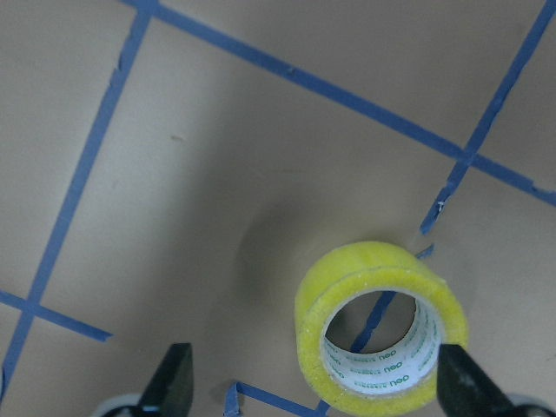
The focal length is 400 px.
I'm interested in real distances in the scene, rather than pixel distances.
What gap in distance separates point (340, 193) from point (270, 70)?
8.9cm

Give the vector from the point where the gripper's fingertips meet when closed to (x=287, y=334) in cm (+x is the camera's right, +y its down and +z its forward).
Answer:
(-0.7, 3.3, 13.1)

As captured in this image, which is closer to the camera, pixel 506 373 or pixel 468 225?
pixel 468 225

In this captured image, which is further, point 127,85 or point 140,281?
point 140,281

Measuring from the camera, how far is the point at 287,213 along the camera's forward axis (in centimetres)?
26.8

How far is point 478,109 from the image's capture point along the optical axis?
253 millimetres

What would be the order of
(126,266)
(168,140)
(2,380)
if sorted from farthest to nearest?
(2,380) > (126,266) > (168,140)

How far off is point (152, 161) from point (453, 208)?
0.658 feet

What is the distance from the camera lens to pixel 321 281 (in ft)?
0.800

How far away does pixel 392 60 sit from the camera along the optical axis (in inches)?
9.65

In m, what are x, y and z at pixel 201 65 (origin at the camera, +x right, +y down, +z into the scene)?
(-0.049, -0.087, 0.245)

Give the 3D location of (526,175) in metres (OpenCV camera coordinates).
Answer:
(0.161, -0.022, 0.264)

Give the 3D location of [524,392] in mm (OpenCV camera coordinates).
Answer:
(186, 141, 306)

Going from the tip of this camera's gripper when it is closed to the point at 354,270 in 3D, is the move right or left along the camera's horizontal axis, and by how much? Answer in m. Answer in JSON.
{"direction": "right", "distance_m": 0.030}

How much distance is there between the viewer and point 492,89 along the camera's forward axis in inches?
9.84

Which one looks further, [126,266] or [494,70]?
[126,266]

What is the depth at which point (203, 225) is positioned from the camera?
27.0cm

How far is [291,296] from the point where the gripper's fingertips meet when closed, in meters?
0.123

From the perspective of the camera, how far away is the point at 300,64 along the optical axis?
0.805 ft

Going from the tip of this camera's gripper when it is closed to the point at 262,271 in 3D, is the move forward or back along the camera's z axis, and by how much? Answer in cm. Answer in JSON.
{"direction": "forward", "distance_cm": 11.8}

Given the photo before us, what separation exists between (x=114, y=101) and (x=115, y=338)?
0.166 metres

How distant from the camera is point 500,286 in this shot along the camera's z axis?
0.284 metres

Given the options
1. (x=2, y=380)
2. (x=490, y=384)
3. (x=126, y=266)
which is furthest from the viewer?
(x=2, y=380)

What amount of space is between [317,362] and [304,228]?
0.085 meters

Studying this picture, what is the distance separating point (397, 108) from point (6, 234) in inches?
10.67

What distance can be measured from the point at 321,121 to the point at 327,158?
0.024 meters

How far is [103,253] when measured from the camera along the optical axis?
274 mm
